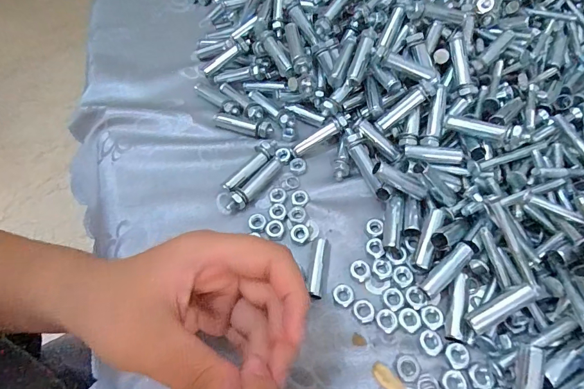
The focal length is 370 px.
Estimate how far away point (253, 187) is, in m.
0.27
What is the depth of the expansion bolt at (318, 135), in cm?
29.6
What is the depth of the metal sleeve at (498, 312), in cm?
20.6
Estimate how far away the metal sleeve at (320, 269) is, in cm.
24.1
